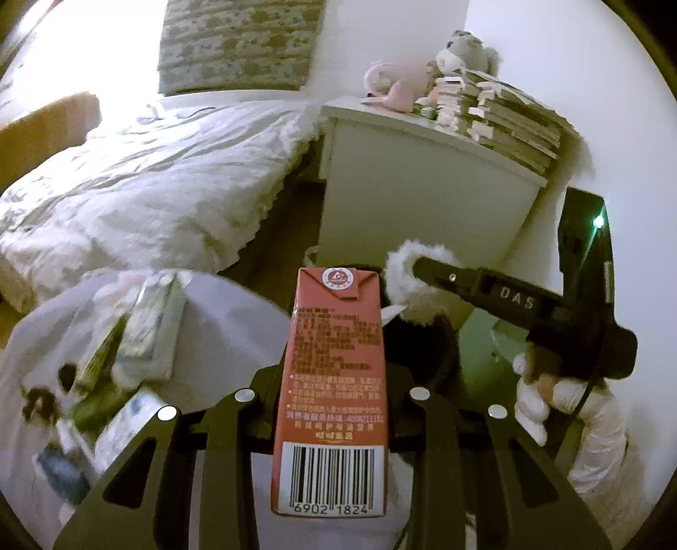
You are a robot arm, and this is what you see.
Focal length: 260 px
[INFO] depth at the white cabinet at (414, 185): 569 mm
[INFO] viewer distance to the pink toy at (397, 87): 624 mm
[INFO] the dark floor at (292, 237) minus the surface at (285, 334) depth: 1096 mm
